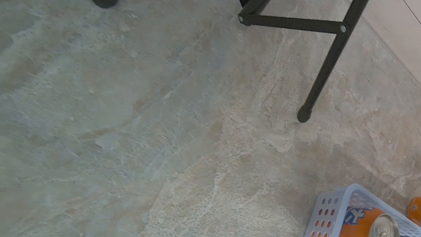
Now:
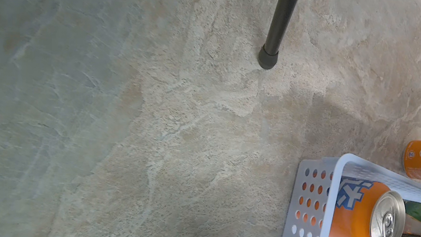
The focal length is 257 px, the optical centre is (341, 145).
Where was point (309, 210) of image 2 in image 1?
[322, 229]
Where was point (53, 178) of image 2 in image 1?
[163, 171]
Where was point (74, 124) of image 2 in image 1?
[182, 139]
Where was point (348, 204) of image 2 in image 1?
[353, 221]
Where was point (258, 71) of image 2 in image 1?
[296, 123]
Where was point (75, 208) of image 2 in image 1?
[169, 193]
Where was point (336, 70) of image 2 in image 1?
[353, 130]
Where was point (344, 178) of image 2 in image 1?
[352, 206]
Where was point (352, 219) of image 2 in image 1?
[356, 232]
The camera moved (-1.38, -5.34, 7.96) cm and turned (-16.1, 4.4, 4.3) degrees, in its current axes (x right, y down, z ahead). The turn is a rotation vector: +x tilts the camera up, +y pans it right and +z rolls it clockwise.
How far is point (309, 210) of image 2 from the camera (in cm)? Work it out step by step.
In image 1: (322, 229)
Lens distortion: small, but non-square pixels can throw off triangulation
Estimated depth ≈ 25.7 cm
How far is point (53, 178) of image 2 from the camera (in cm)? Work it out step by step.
In image 1: (163, 171)
Lens distortion: small
With the camera's turn undone = (163, 171) rotated by (16.1, -4.4, -4.3) degrees = (131, 113)
Disparity in x = 131 - 53 = 78 px
Pixels from centre = 131 - 341 = -210 px
Depth = (focal length · move right - pixels from centre · move ahead) / disparity = (257 · (-1.38) - (-210) · 7.96) / 78 = (-354.66 - (-1671.6)) / 78 = 1316.94 / 78 = 16.9 cm
